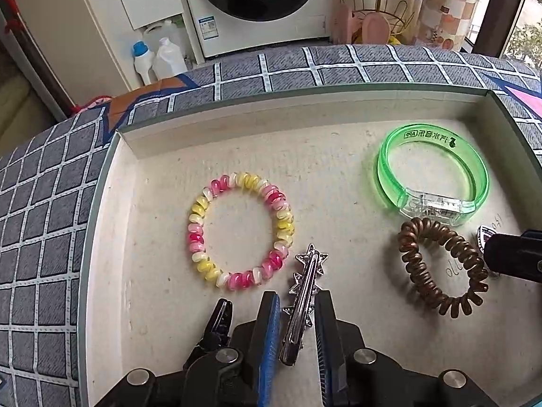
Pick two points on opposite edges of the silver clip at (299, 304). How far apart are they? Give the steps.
Real size ≈ 6.3 cm
Edges: (285, 364), (314, 246)
Size in the image = sqrt((314 - 285)^2 + (364 - 246)^2) = 122 px
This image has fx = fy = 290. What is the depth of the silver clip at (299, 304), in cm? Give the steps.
Distance from the camera = focal length * real size / size in the image = 290 * 6.3 / 122 = 15.0 cm
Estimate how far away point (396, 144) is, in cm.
18.7
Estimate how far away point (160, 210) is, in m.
0.179
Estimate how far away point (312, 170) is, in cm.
18.4
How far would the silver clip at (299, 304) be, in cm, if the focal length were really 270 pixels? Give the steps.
Distance from the camera = focal length * real size / size in the image = 270 * 6.3 / 122 = 13.9 cm
